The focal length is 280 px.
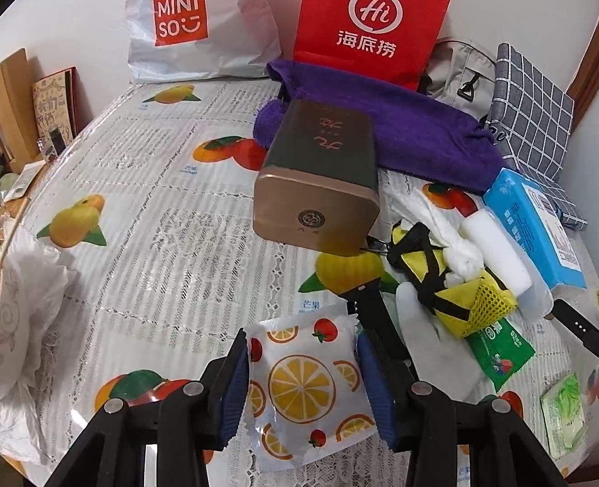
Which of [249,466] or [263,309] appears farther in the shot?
[263,309]

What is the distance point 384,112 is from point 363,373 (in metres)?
0.392

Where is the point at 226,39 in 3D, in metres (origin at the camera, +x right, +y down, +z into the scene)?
(-0.103, -0.289, 0.304)

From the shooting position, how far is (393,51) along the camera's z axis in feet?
1.184

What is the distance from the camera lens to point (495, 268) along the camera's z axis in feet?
0.572

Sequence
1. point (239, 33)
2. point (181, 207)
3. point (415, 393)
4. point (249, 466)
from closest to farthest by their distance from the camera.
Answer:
point (415, 393)
point (249, 466)
point (181, 207)
point (239, 33)

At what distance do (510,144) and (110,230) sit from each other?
0.547 metres

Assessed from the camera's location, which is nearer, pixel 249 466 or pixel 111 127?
pixel 249 466

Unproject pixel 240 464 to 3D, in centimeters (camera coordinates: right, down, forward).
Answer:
(-3.4, 12.1, 11.5)

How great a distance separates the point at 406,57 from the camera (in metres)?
0.366

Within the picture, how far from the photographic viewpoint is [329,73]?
0.378m

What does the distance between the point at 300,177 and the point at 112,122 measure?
1.001ft

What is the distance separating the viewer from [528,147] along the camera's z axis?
37.2 cm

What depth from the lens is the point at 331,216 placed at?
0.179 m

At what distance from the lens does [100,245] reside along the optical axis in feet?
0.596

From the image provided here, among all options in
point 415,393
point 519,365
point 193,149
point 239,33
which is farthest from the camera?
point 239,33

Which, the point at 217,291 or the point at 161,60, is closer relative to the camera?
the point at 217,291

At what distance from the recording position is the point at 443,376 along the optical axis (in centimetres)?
14.1

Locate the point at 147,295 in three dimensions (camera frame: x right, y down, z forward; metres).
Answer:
(-0.104, 0.033, 0.167)

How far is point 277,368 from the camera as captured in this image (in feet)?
0.333

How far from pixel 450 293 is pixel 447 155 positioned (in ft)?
0.621

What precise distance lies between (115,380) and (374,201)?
198 millimetres

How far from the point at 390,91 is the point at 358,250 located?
13.31 inches
